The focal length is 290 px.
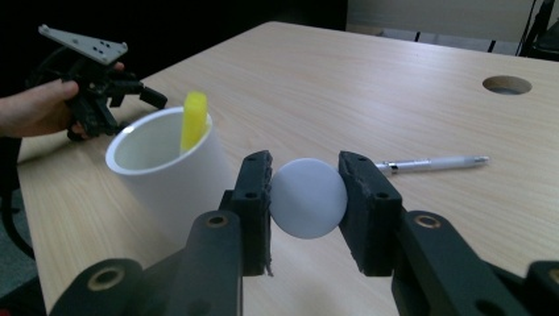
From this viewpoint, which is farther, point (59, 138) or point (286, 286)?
point (59, 138)

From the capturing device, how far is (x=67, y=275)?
25.8 cm

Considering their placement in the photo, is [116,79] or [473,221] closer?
[473,221]

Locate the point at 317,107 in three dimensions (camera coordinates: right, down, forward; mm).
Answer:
(53, -70, 396)

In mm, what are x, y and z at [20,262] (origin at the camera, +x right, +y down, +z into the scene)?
(-1042, 425, 1149)

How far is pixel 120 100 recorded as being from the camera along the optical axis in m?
0.45

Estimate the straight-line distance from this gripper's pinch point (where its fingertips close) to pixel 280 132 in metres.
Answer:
0.26

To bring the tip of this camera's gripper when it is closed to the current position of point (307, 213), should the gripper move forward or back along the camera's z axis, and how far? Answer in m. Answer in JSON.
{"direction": "back", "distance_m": 0.019}

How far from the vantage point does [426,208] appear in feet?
0.80

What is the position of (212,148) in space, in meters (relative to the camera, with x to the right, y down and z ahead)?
(-0.052, -0.007, 0.225)

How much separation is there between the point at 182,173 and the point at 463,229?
0.725 ft

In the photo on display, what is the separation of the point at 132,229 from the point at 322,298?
198mm

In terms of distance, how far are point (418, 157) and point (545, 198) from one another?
10.1cm

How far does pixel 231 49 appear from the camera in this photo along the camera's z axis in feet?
2.08

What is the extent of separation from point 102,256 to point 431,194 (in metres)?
0.31

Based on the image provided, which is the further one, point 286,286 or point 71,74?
point 71,74

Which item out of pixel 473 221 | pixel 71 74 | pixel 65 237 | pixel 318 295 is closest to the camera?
pixel 318 295

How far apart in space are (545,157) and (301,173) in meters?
0.29

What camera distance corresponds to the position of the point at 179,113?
256 mm

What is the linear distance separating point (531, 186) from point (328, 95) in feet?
0.82

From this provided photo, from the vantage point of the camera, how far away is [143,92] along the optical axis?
450 millimetres

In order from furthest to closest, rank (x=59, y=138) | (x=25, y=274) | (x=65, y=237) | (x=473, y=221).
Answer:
1. (x=25, y=274)
2. (x=59, y=138)
3. (x=65, y=237)
4. (x=473, y=221)

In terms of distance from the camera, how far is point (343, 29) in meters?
1.45

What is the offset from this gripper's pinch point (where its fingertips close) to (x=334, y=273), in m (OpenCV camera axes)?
(0.033, 0.082, 0.106)

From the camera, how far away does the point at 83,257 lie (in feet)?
0.89

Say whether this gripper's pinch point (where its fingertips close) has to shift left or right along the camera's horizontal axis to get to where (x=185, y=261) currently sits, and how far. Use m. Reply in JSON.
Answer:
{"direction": "left", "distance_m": 0.027}

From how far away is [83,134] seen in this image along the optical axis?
1.371 feet
